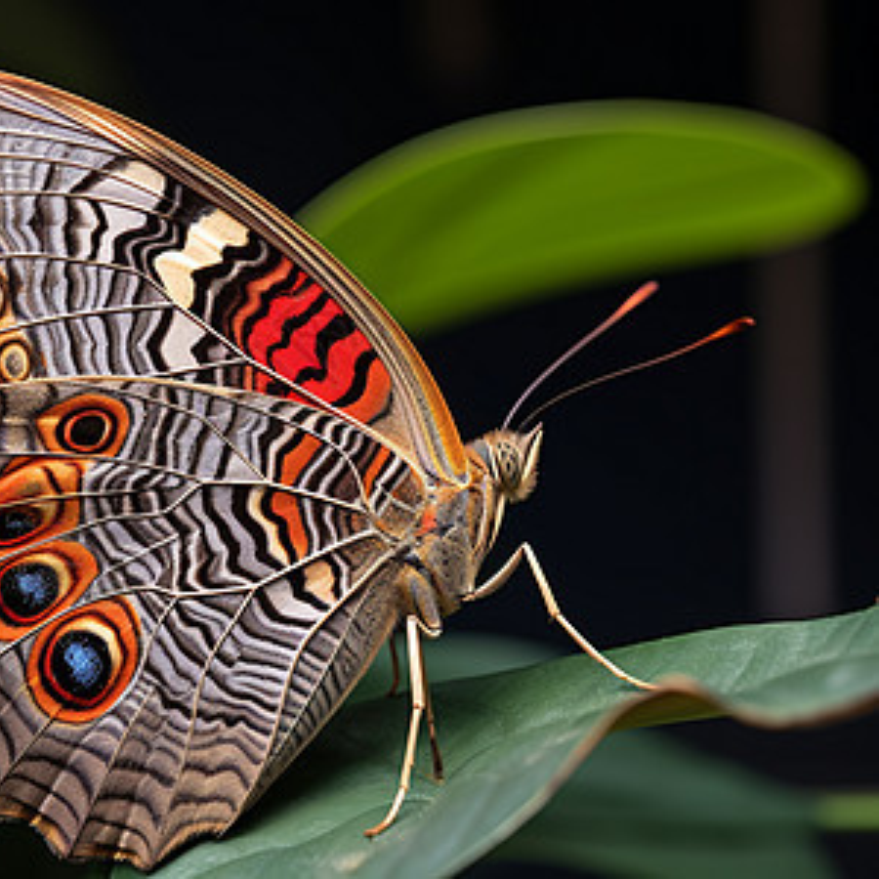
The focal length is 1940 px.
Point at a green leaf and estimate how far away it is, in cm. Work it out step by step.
Position in the image: (575, 200)
Edges: (317, 235), (857, 165)
Apparent size = √((857 - 317)² + (235 - 165)²) = 545 px
Real size ≈ 3.9 cm
Depth = focal length · real size / apparent size = 1940 · 3.9 / 545 = 13.9 cm
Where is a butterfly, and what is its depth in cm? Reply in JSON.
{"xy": [112, 449], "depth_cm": 10.7}
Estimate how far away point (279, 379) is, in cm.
10.8
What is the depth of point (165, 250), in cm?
10.7
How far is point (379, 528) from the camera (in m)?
0.11
